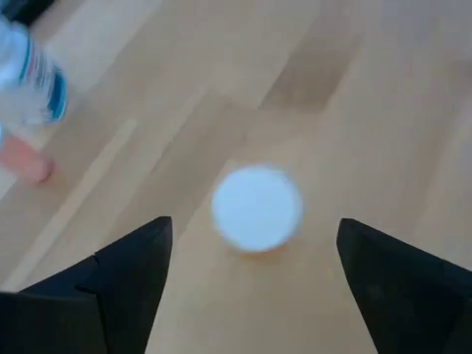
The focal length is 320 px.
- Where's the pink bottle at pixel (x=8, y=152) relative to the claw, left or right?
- Left!
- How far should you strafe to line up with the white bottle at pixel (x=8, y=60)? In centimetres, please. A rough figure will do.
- 16 cm left, roughly.
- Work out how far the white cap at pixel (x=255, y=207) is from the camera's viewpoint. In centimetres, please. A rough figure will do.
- 16 cm.
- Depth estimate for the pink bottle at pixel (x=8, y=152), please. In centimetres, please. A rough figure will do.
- Roughly 21 cm.
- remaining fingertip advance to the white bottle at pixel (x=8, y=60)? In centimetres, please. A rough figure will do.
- 13 cm forward.
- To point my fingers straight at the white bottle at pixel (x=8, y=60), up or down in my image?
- Move the hand up.
